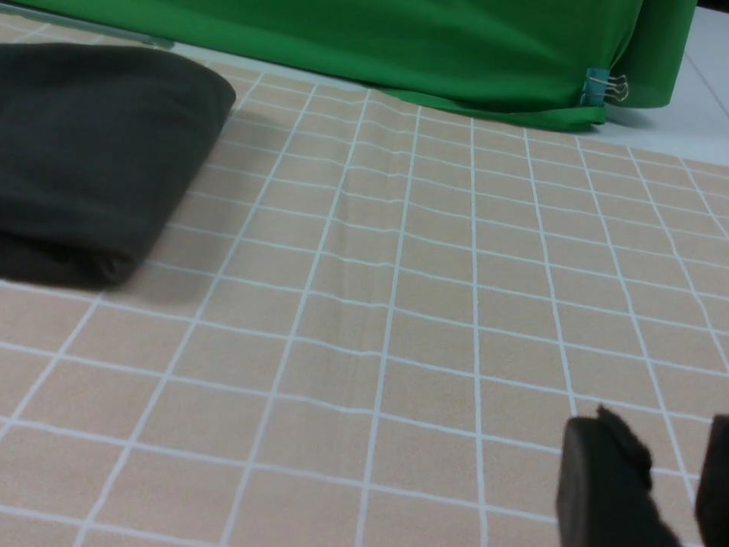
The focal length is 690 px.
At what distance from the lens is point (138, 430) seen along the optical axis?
0.956ft

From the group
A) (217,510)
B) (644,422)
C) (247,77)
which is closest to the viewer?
(217,510)

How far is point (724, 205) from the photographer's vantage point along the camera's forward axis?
0.579 meters

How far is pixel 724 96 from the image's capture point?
0.853 metres

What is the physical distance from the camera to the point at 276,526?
263mm

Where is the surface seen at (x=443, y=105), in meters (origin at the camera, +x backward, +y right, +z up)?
(-0.644, 0.074, 0.157)

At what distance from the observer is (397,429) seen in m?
0.312

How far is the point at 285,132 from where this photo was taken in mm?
561

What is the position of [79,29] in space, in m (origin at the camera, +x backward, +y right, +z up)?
(-0.649, -0.258, 0.221)

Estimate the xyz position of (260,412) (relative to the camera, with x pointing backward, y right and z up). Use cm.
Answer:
(-30.9, -4.6, -6.2)

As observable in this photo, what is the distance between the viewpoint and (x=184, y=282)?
380mm

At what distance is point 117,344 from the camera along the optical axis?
33.3 cm

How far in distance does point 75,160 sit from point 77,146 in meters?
0.015

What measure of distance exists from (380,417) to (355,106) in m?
0.378

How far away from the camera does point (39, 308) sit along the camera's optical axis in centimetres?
34.6

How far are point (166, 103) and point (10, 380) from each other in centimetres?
22.2

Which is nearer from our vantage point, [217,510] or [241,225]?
[217,510]

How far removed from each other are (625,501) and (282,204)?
39.7cm

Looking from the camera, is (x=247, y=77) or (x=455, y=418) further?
(x=247, y=77)

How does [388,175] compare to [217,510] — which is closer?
[217,510]

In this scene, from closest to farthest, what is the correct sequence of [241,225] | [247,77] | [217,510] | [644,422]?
[217,510] < [644,422] < [241,225] < [247,77]

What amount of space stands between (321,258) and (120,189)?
118 mm

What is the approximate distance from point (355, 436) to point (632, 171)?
1.385 ft
